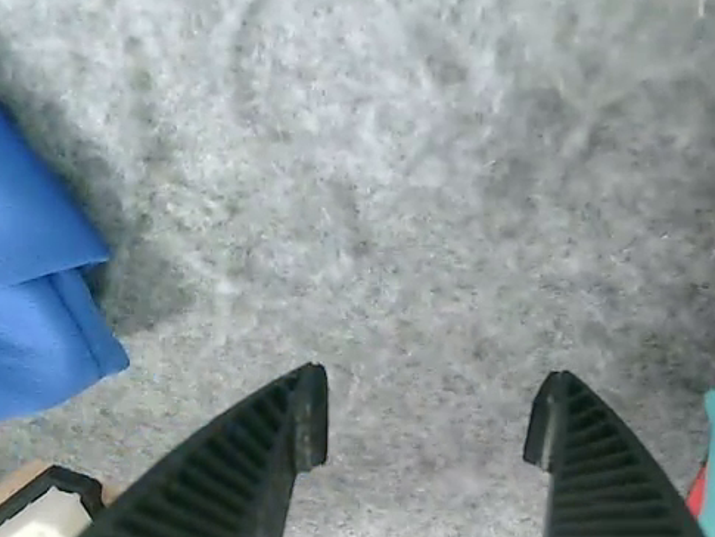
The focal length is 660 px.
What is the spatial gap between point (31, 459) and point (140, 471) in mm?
39

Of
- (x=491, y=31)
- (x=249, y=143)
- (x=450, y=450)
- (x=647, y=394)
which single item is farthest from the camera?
(x=450, y=450)

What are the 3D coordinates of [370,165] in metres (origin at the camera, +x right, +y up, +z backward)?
(0.003, 0.024, -0.155)

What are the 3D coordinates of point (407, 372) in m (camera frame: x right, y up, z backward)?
(0.014, -0.029, -0.186)

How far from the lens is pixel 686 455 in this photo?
18.9 cm

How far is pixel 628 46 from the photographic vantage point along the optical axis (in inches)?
5.26

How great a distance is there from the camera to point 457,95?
5.66 inches

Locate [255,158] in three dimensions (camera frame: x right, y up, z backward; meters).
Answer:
(-0.024, 0.026, -0.158)

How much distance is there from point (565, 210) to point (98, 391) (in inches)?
5.83

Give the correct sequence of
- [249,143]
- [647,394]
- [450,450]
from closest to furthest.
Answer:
1. [249,143]
2. [647,394]
3. [450,450]

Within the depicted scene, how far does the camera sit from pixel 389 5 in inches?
5.36

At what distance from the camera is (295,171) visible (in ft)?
0.52

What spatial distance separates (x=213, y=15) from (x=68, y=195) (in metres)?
0.06

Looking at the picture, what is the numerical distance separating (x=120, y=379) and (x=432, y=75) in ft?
0.43

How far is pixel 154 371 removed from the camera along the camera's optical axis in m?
0.20

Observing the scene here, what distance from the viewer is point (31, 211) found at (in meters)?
0.15

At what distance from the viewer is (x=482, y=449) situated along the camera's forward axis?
0.20 metres

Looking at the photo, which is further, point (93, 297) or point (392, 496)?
point (392, 496)

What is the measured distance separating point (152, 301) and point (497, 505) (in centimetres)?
12.4

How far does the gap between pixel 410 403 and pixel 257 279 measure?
0.06 metres

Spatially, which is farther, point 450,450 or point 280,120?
point 450,450

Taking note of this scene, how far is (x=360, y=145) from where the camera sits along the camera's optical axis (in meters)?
0.15

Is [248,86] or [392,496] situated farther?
[392,496]
